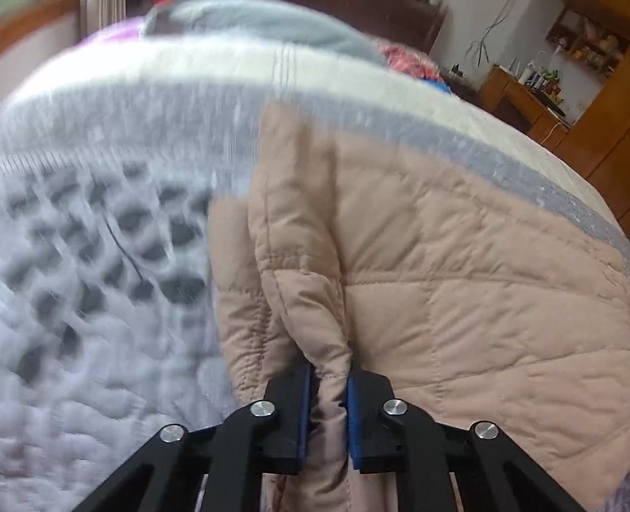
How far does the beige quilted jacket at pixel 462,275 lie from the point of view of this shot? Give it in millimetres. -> 177
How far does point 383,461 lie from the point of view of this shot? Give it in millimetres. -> 60
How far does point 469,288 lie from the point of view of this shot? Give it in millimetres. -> 172
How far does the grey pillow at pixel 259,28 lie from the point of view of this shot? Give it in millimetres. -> 557
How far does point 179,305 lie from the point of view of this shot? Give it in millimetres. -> 137
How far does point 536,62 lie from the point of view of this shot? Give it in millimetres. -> 1717
